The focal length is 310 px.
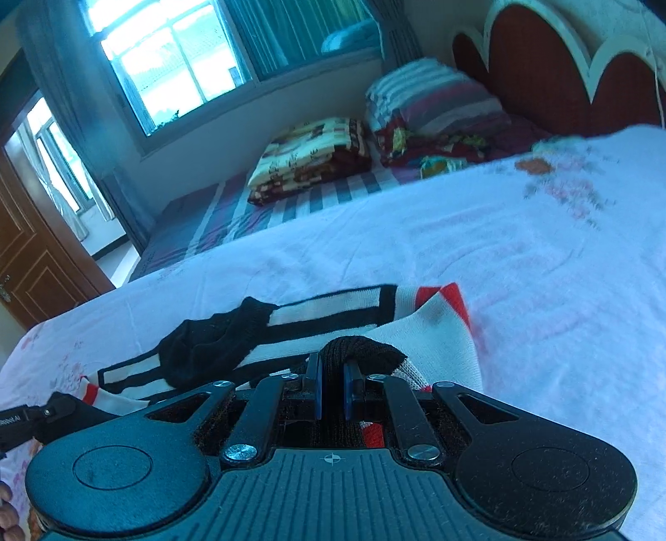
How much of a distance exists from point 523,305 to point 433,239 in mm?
131

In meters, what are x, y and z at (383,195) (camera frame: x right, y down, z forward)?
(0.075, -0.134, 0.436)

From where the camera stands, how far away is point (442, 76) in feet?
3.306

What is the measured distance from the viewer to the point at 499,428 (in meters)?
0.060

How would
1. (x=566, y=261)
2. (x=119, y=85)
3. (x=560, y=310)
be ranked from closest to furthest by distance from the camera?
(x=560, y=310) < (x=566, y=261) < (x=119, y=85)

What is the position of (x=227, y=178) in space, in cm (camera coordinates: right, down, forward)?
(-64.2, -67.0, 175.0)

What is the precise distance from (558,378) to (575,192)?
10.79 inches

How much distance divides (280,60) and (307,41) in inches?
10.57

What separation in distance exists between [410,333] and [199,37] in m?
2.151

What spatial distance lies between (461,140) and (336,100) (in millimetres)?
863

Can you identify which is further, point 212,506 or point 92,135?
point 92,135

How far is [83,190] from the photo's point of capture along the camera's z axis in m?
3.046

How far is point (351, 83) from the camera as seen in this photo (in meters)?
1.478

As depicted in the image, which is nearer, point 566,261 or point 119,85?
point 566,261

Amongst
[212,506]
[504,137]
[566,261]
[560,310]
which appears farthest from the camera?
[504,137]

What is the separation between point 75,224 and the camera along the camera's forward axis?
9.914 ft

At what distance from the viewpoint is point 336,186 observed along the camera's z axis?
1115 mm

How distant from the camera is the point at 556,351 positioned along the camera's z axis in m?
0.191

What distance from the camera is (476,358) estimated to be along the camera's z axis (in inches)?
8.08

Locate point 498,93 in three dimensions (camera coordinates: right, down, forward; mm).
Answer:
(803, -940, 1120)

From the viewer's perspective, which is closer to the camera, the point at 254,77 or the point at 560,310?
the point at 560,310

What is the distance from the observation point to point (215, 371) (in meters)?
0.283

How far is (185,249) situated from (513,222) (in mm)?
1235
